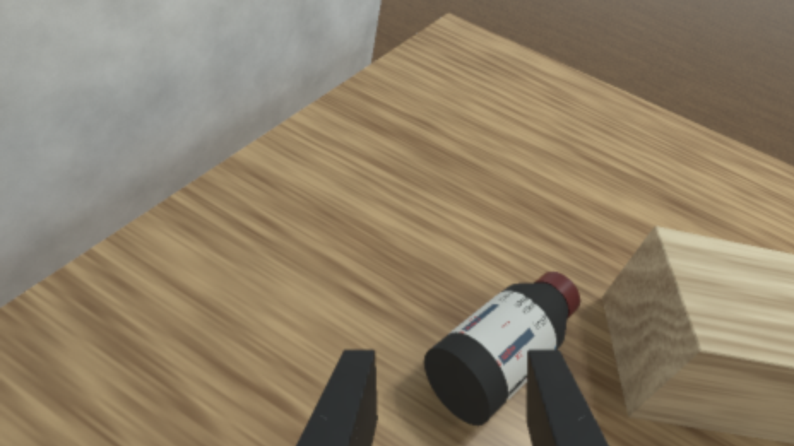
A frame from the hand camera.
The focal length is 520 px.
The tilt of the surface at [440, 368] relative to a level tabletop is 90 deg.
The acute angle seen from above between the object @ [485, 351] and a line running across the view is 42 deg.
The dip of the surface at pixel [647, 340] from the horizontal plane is 90 deg.
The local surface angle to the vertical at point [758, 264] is 90 deg.
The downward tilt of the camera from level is 46 deg.
